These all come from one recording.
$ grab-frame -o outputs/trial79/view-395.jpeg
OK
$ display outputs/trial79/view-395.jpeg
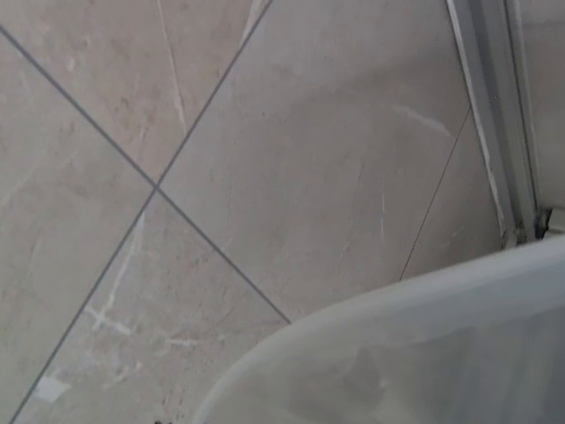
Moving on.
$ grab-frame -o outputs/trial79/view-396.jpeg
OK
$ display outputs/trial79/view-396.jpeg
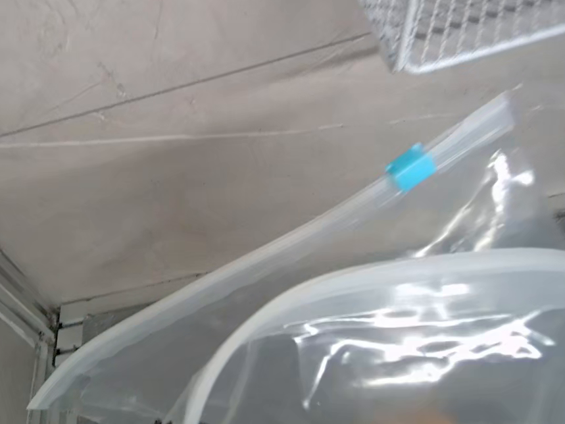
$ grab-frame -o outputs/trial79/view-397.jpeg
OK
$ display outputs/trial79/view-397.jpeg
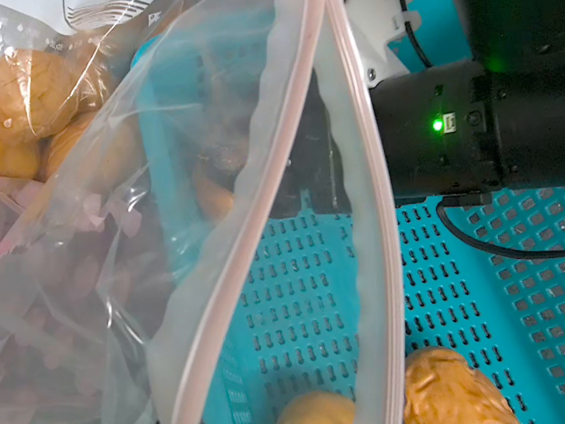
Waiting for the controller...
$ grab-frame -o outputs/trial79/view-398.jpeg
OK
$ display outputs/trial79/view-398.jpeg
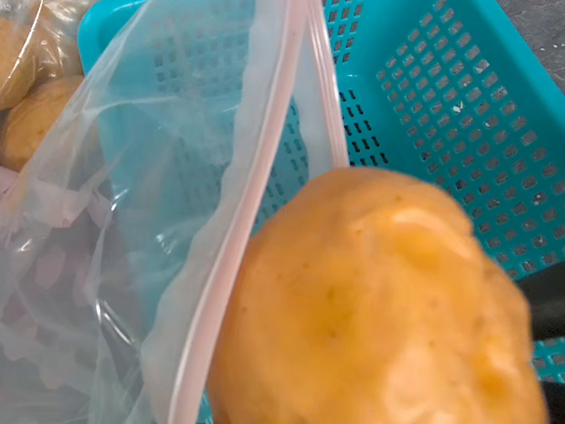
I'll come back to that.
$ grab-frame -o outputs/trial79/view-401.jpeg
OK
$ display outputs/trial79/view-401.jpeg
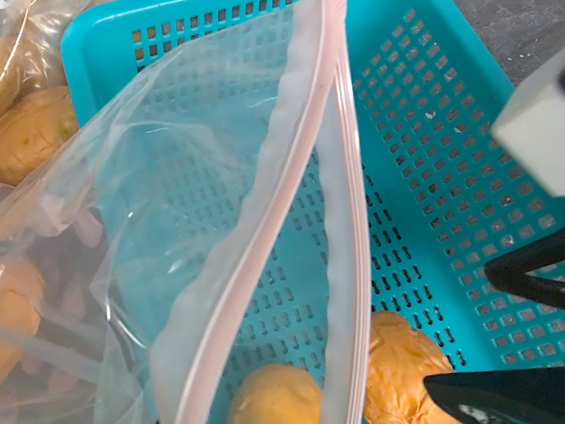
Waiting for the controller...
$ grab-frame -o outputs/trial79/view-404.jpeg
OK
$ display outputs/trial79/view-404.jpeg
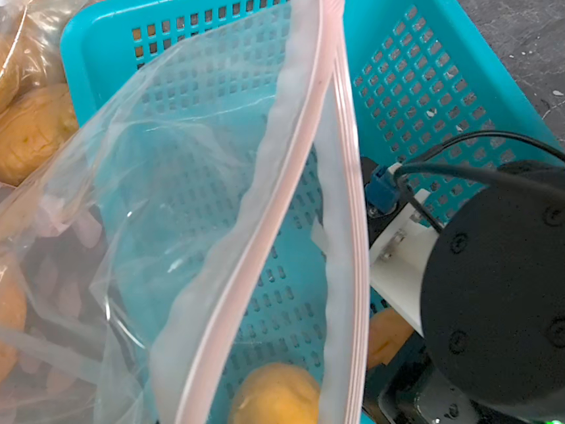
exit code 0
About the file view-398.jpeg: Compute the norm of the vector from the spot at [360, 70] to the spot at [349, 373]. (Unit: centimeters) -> Close to 35.9 centimeters.
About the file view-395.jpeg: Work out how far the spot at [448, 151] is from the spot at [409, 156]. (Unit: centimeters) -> Best guess: 7.5 centimeters.
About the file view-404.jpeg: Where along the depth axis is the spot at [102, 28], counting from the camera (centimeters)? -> 26.4 centimeters.
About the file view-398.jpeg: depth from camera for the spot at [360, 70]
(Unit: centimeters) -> Somewhere near 40.0 centimeters.
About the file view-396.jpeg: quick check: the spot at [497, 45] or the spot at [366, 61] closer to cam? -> The spot at [497, 45], I think.
